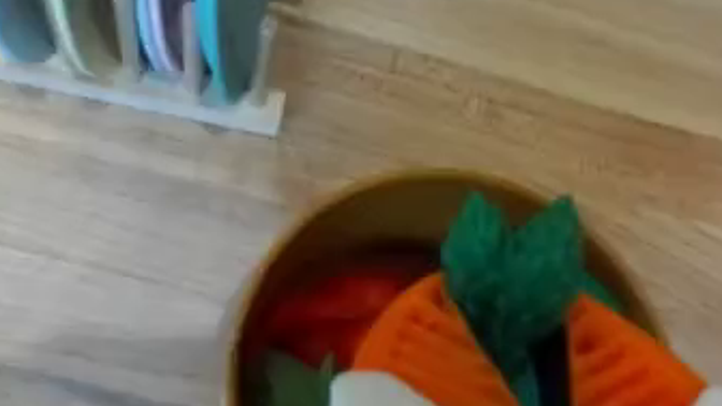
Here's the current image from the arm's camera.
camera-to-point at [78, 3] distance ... 0.262 m.
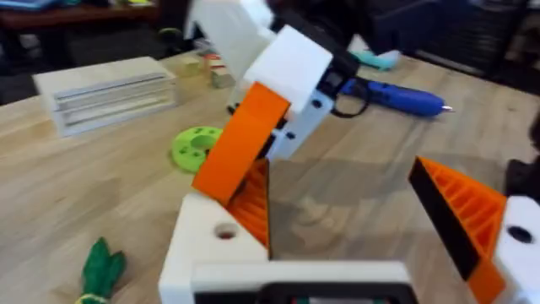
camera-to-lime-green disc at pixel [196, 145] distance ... 0.447 m.
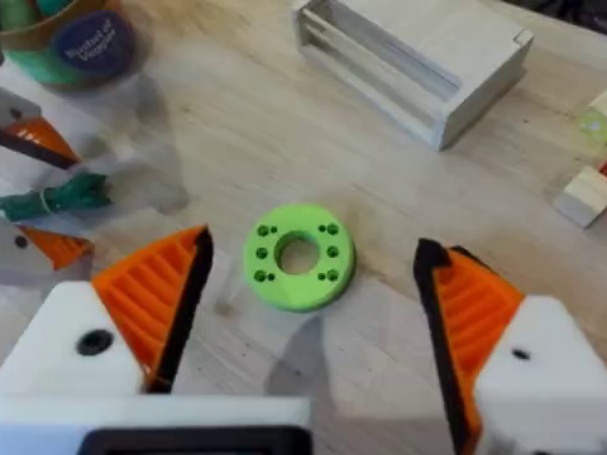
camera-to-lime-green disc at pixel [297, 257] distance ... 0.383 m.
